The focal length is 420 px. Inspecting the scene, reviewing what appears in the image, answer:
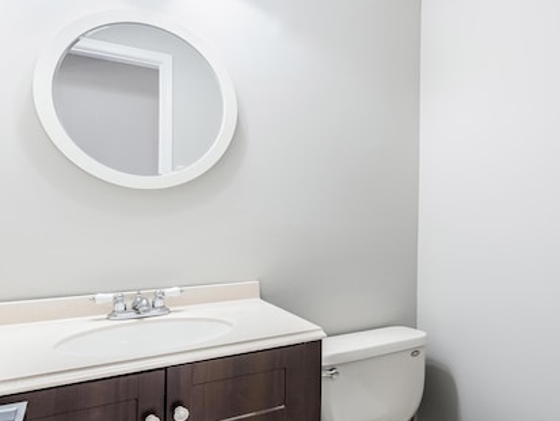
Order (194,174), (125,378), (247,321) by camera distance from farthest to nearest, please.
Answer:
1. (194,174)
2. (247,321)
3. (125,378)

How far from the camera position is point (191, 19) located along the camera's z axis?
60.0 inches

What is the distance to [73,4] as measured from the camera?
1.39 metres

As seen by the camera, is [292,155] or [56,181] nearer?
[56,181]

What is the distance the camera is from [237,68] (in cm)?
159

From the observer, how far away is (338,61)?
1747 millimetres

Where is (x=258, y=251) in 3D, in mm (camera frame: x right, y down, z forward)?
(-75, 157, 1598)

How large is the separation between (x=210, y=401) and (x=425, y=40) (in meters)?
1.72

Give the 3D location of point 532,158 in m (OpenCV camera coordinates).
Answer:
(0.88, -0.18, 1.40)

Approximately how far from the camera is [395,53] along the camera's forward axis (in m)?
1.86

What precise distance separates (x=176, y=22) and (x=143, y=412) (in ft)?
3.96

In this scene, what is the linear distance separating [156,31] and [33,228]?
2.40 ft

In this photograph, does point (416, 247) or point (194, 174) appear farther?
point (416, 247)

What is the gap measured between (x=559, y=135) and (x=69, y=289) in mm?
1633

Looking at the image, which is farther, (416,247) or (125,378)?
(416,247)

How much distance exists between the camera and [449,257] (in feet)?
5.72

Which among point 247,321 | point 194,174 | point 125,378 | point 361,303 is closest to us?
point 125,378

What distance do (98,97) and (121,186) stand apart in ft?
0.94

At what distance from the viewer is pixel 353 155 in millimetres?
1775

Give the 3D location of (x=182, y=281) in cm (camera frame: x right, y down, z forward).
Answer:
(-33, 25, 149)

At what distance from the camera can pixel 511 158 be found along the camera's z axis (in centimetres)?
148

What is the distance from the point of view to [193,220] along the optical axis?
151cm

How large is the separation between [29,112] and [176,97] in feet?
1.40
